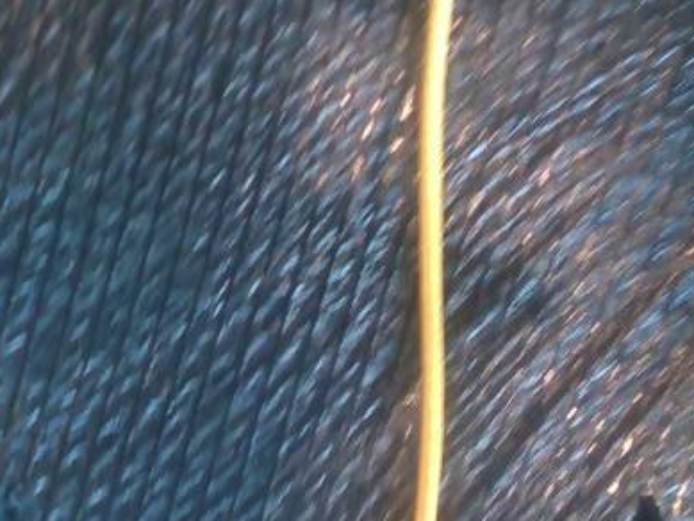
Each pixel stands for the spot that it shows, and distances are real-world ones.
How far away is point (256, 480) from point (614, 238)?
0.128 meters

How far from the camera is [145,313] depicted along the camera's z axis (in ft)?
1.054

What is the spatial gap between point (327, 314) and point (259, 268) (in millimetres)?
24

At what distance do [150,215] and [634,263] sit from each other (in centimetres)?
14.2

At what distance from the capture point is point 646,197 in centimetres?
31.7

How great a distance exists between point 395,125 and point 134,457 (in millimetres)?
126

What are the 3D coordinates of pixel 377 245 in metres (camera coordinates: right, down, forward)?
(0.009, -0.004, 0.319)

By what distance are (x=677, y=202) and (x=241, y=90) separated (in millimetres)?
130

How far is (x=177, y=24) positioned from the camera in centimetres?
30.9

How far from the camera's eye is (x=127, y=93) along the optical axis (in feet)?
1.025

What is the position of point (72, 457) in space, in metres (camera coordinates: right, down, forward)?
(-0.082, 0.059, 0.326)

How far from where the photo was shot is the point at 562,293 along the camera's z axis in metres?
0.321

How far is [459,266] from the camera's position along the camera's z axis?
1.053 feet

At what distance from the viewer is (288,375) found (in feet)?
1.059

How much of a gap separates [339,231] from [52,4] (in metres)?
0.104

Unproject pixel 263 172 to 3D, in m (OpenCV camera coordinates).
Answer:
(-0.024, -0.026, 0.316)

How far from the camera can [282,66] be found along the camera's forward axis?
312 mm

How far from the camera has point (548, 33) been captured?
0.311 metres
